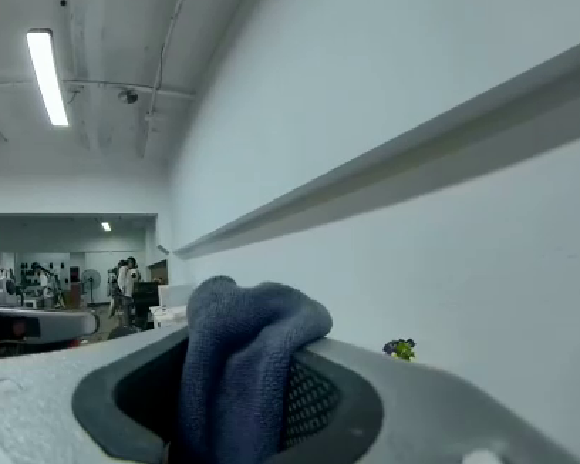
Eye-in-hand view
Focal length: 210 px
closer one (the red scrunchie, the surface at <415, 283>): Not in frame
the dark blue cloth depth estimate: 8 cm
